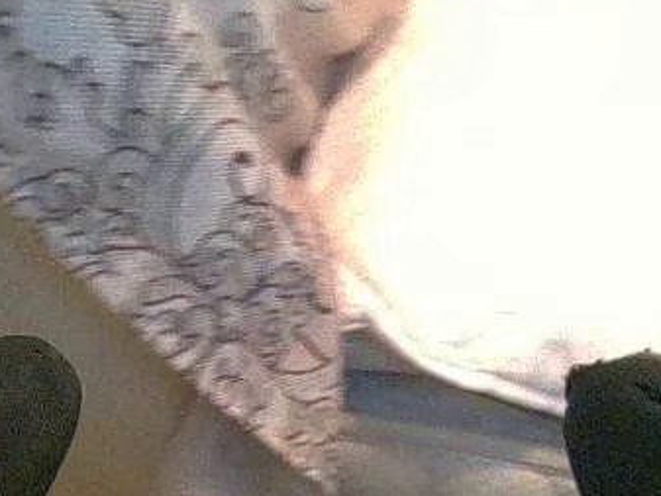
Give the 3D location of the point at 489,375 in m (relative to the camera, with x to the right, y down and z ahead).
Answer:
(0.076, 0.063, 0.395)

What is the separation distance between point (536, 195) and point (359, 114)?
0.137 metres

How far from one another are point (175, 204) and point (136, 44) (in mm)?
56

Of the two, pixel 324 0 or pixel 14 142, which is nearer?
pixel 14 142

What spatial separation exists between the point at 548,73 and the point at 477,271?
221mm

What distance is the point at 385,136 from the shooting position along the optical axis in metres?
0.520

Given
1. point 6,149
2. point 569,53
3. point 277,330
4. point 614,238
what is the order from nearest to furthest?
point 6,149 → point 277,330 → point 614,238 → point 569,53

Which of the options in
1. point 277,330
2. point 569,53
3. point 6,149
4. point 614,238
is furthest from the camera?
point 569,53

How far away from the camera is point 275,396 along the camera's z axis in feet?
1.090

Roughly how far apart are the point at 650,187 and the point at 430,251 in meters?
0.137

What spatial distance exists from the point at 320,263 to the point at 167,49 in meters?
0.130

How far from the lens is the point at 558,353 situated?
0.396 metres

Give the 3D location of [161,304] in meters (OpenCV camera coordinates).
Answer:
(-0.060, 0.021, 0.281)

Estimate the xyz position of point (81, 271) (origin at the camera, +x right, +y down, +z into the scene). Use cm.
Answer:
(-8.1, 0.8, 25.5)

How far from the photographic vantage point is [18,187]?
0.238m

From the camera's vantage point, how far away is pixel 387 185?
1.563ft

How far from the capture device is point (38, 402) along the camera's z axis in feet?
0.287

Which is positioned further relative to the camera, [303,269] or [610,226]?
[610,226]

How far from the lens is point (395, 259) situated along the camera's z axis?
42.2 centimetres

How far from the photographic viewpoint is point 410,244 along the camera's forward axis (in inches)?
16.98

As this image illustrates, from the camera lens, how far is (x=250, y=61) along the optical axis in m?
0.376

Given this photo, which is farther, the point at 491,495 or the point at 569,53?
the point at 569,53
